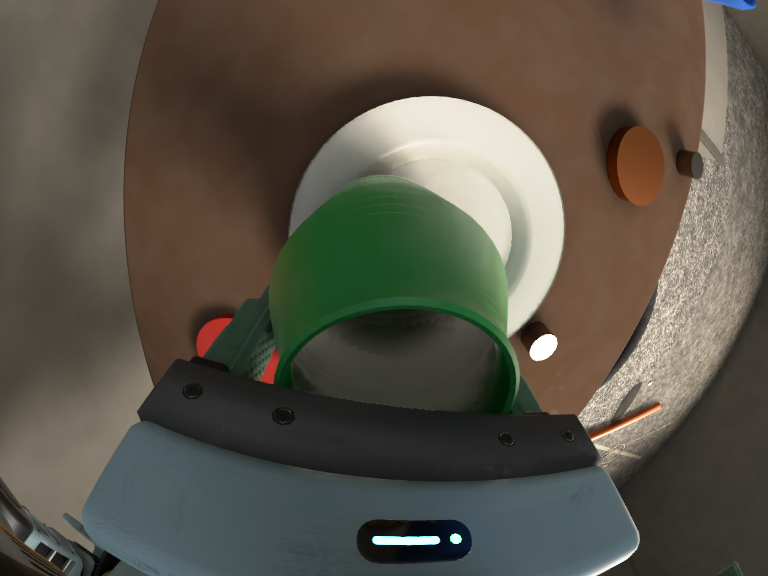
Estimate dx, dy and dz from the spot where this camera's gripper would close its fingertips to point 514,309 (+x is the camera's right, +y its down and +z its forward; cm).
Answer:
(10.7, 0.5, 6.8)

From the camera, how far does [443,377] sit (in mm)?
127

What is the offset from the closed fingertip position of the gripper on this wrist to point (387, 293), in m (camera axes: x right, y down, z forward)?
(0.004, -0.011, -0.096)

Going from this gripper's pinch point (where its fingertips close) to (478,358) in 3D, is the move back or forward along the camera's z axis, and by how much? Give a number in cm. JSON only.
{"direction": "back", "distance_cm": 3.6}

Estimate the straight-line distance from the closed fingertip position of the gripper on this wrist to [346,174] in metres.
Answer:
0.088

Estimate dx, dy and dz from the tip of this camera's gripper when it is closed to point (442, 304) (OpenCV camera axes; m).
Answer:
(0.014, -0.009, -0.097)

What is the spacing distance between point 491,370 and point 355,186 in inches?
3.42

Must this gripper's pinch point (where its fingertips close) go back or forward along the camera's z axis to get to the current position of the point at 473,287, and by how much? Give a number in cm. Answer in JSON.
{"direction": "back", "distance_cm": 8.4}

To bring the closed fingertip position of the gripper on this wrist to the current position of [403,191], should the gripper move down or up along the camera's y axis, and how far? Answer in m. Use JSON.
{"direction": "up", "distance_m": 0.041}

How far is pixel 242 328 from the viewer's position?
0.095m

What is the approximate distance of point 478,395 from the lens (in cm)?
8.7

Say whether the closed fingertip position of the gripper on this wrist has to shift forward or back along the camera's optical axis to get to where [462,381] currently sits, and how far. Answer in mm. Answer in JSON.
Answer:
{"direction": "back", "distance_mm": 40}

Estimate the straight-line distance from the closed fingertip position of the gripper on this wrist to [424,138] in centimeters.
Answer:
10.9

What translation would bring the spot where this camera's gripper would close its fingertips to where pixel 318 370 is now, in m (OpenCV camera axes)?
(-0.025, 0.024, -0.029)

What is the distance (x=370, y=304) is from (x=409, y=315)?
0.442 feet

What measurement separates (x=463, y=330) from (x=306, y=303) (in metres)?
0.091

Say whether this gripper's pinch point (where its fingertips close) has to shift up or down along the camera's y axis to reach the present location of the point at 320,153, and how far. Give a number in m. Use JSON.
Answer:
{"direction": "up", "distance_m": 0.094}

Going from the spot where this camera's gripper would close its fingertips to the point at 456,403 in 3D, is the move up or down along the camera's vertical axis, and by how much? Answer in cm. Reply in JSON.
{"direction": "down", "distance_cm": 2.9}

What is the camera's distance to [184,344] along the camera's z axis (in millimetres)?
248

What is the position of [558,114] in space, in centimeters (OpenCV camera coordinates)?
(13.1, -13.0, 17.1)
